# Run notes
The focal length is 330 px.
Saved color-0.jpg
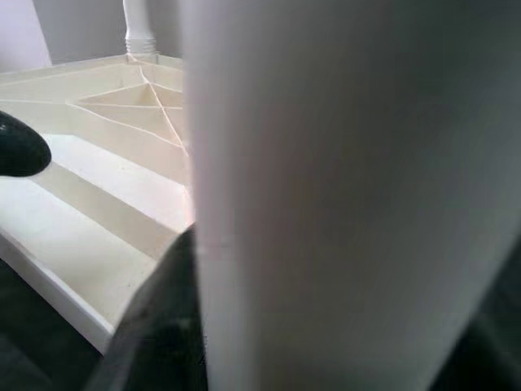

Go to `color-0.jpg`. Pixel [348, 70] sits 42 mm from the camera.
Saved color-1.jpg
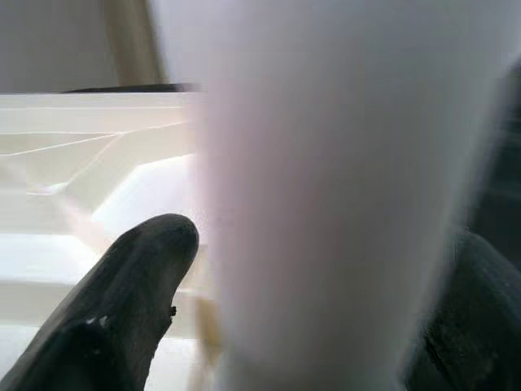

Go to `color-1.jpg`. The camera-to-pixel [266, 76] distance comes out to 45 mm.
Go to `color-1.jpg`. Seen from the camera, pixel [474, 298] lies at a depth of 65 mm.
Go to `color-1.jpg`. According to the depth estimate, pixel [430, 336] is 75 mm from the camera.
